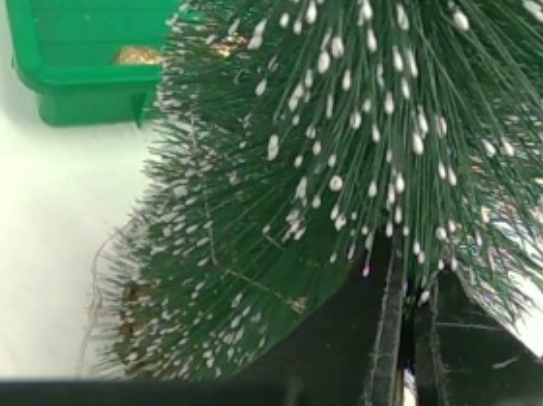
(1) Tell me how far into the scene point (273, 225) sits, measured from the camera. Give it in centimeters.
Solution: 14.1
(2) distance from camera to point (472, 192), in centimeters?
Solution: 11.8
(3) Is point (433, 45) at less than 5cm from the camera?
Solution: no
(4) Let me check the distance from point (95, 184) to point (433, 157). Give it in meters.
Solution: 0.343
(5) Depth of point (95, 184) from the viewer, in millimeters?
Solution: 434
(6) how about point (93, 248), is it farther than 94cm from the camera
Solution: no
